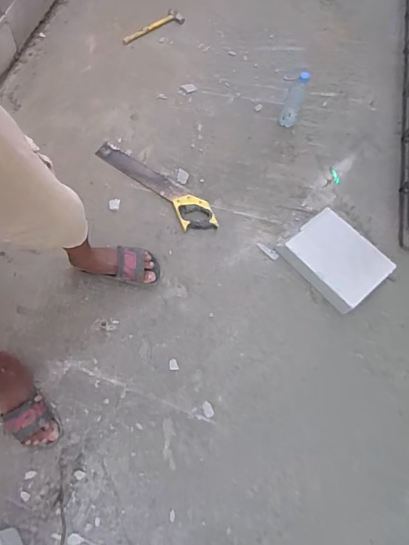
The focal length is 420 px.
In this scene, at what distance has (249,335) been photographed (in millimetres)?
1326

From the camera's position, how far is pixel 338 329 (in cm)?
135.8

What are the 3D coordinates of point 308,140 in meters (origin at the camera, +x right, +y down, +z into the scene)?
(0.376, -0.524, 1.585)

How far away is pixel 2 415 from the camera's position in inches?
45.65

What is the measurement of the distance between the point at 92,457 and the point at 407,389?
0.869 m

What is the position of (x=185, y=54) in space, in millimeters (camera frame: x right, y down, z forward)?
(-83, -959, 1652)

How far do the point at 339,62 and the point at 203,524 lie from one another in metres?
1.670

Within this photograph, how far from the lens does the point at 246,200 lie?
4.834 feet

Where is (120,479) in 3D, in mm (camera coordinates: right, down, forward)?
(-235, 489, 1202)

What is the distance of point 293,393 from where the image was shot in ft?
4.229

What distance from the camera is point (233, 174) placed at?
150.2cm

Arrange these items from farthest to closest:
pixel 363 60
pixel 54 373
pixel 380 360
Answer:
pixel 363 60
pixel 380 360
pixel 54 373

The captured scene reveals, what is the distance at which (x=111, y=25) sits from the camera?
1.656 m

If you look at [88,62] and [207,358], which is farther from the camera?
[88,62]

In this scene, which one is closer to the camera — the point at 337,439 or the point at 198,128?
the point at 337,439

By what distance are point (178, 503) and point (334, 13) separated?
1.993 meters

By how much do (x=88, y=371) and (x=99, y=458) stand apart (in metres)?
0.209

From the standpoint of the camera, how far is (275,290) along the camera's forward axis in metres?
1.365

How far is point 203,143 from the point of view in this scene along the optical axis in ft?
5.013

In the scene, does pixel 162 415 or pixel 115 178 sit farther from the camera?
pixel 115 178

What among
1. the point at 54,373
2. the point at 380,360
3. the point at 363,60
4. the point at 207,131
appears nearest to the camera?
the point at 54,373

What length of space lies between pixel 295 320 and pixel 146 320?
432mm

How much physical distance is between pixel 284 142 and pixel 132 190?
1.974 ft
